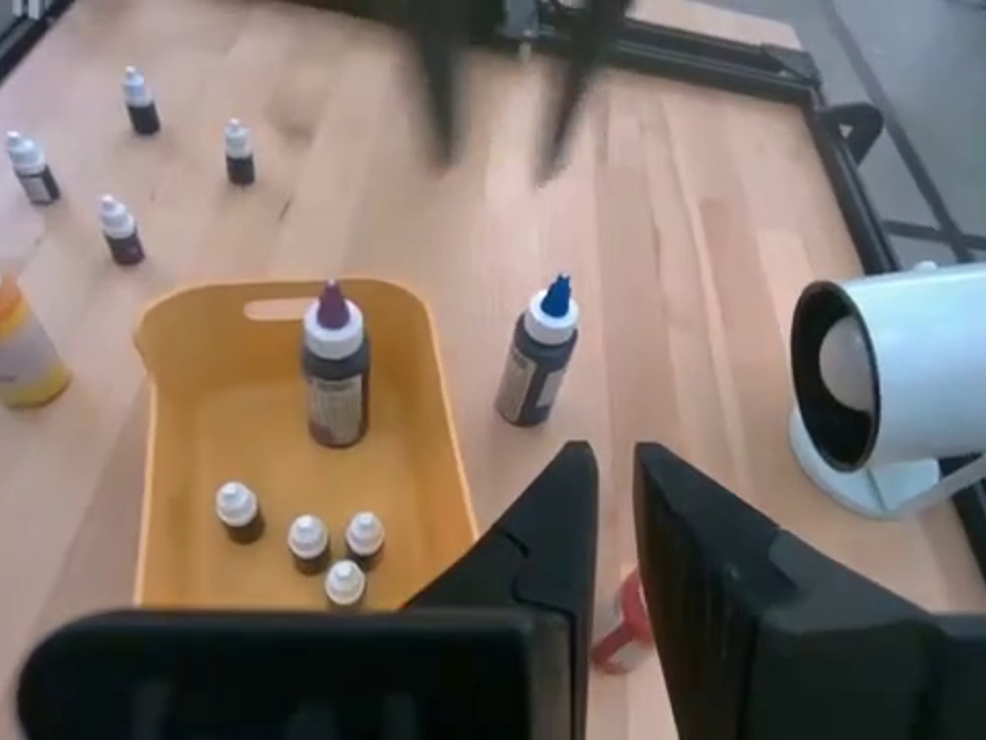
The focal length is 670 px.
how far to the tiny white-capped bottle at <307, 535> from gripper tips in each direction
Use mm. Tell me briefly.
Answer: It needs 118 mm left, 129 mm down and 170 mm forward.
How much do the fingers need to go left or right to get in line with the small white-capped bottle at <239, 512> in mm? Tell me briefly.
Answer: 152 mm left, roughly.
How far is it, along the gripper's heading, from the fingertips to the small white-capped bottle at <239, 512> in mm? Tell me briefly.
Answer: That'd be 177 mm.
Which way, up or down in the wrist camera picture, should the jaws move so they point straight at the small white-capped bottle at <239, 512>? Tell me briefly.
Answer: Down from the camera's view.
